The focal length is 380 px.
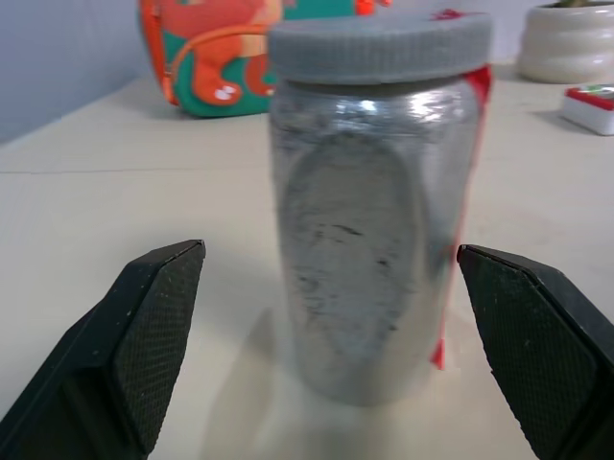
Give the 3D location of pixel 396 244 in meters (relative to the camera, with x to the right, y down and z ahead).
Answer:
(0.020, 0.003, 0.082)

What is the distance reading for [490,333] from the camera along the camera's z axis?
0.284 feet

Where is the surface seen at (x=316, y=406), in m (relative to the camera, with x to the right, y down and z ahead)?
(0.003, 0.053, 0.113)

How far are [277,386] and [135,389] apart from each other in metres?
0.064

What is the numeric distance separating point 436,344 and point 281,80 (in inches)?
3.53

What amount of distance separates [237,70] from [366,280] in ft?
1.190

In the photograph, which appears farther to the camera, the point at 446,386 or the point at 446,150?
the point at 446,386

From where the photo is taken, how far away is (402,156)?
73 mm

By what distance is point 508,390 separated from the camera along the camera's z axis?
0.077 metres

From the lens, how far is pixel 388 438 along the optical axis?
103 mm

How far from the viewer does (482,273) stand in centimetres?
9.3

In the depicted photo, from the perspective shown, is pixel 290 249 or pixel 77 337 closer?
pixel 77 337

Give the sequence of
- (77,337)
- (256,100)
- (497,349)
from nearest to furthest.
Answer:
(77,337) → (497,349) → (256,100)

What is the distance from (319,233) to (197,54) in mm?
369

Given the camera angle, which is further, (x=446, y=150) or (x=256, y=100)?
(x=256, y=100)

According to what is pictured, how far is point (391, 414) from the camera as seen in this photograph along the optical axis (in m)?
0.109

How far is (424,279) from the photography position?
8.9cm

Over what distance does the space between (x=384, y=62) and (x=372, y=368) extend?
0.262 feet

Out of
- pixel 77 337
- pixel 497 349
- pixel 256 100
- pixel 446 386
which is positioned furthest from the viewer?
pixel 256 100

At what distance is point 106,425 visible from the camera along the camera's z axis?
0.198 feet

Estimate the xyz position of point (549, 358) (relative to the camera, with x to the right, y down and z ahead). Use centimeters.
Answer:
(4.3, 2.3, 6.6)

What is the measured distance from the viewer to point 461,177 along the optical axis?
82 mm

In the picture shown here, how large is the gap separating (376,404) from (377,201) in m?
0.070
